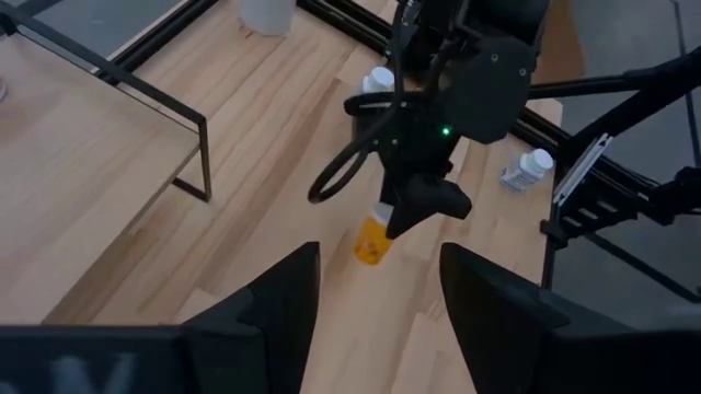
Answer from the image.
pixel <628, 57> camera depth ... 2.81 meters
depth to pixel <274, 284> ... 0.08 meters
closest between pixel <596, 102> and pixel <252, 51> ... pixel <252, 51>
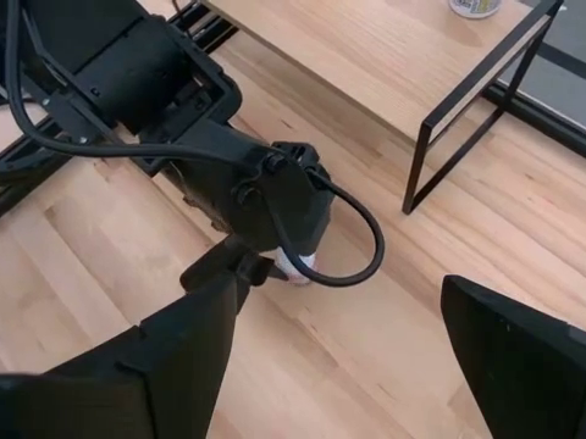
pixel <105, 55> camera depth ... 0.22 meters
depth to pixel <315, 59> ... 0.40 meters
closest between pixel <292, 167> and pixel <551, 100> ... pixel <292, 167>
